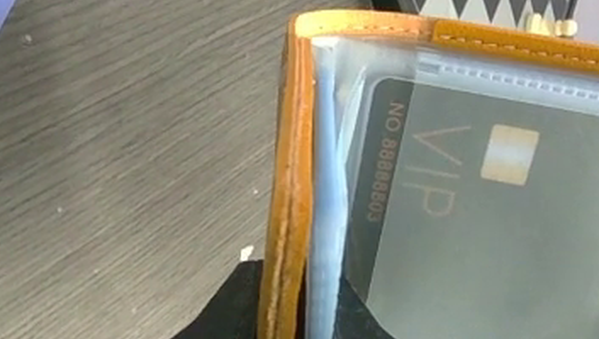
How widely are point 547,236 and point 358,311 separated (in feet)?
0.177

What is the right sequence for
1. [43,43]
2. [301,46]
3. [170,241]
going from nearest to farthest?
[301,46] → [43,43] → [170,241]

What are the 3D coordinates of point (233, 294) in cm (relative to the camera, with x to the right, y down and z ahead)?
(-1.1, 2.0, 12.0)

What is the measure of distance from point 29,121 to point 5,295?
2.04 inches

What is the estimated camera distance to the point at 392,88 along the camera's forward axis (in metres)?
0.134

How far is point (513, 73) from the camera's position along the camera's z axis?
0.134 meters

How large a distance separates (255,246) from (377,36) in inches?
7.62

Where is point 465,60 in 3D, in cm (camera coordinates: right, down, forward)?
(3.0, -2.0, 13.4)

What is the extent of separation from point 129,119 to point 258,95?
0.238 feet

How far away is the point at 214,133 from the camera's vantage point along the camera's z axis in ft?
0.937

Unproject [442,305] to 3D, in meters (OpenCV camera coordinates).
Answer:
(0.031, 0.029, 0.157)

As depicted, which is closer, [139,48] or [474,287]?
[474,287]

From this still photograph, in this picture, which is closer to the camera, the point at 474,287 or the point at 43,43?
the point at 474,287

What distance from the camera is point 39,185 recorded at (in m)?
0.221

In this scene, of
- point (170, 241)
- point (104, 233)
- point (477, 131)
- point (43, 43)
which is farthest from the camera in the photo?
point (170, 241)

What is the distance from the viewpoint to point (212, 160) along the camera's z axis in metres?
0.285

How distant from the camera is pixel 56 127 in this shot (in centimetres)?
22.5

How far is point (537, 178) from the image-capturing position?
0.141 m

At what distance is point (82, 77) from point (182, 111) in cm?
4.7

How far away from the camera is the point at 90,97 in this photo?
0.235 meters

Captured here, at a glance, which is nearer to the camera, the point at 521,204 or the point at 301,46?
the point at 301,46

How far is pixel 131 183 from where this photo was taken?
9.91 inches

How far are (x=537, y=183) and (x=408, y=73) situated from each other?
34mm
